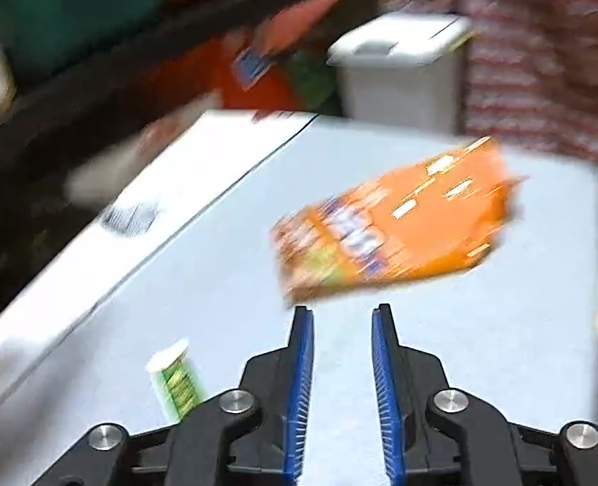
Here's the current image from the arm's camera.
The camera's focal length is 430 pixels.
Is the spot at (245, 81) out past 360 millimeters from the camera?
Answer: Yes
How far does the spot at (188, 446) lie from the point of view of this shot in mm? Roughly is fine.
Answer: 68 millimeters
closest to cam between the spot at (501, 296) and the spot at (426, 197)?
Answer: The spot at (501, 296)
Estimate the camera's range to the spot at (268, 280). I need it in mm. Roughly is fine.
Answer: 332 millimeters
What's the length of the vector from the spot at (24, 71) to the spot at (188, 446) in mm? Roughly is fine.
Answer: 445 millimeters
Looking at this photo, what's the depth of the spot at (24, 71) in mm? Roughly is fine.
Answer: 357 millimeters
